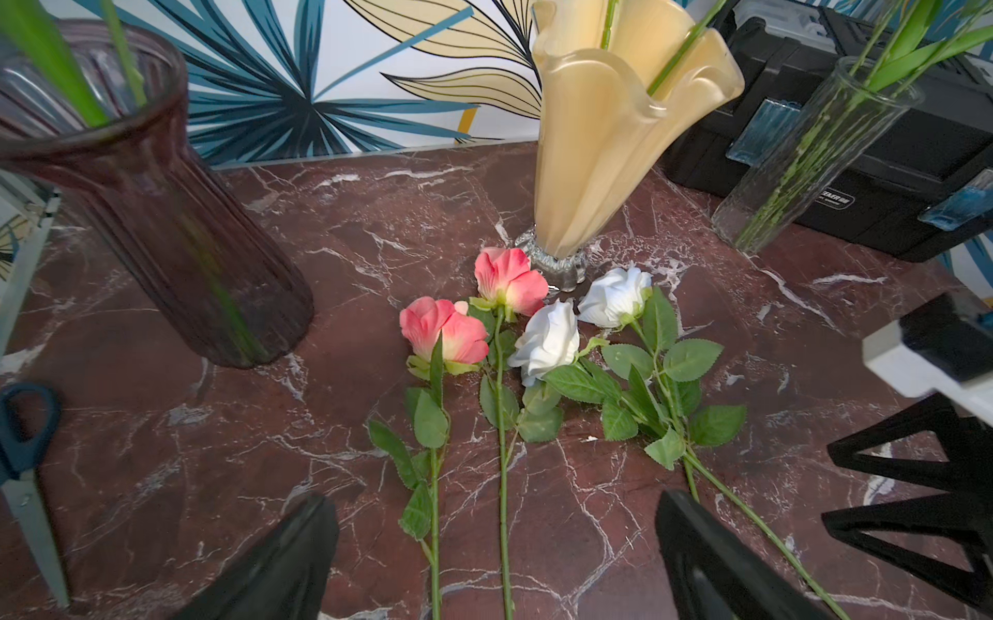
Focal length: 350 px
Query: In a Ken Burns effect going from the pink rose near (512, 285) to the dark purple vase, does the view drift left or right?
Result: left
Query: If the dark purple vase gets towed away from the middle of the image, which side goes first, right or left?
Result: left
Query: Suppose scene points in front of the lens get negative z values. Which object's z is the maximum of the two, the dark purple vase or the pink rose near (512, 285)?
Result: the dark purple vase
